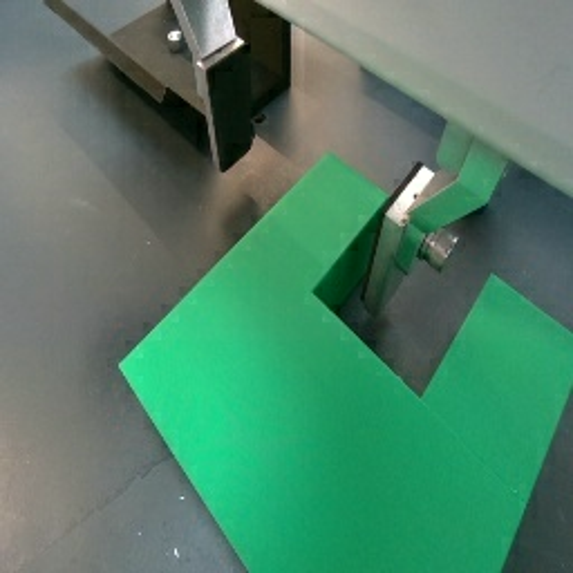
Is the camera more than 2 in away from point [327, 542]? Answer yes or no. Yes.
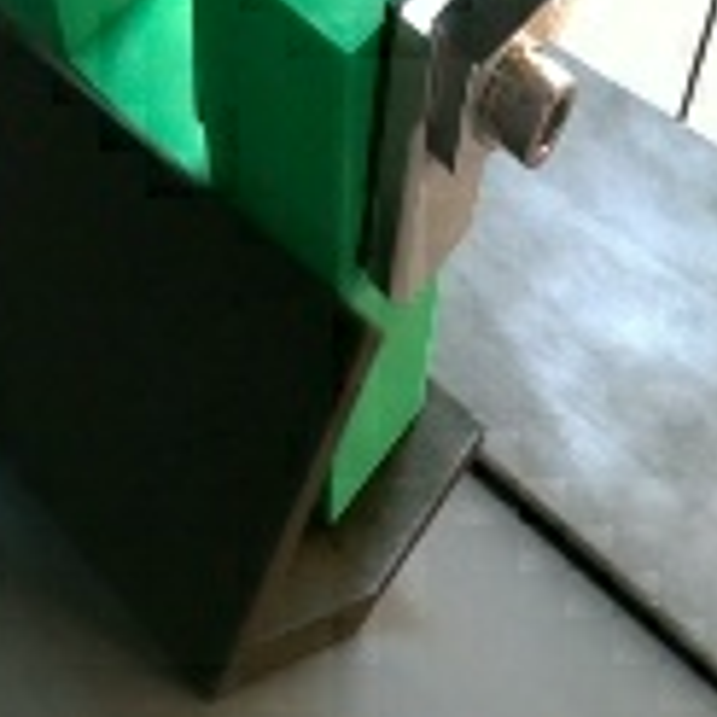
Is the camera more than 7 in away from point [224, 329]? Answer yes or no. No.
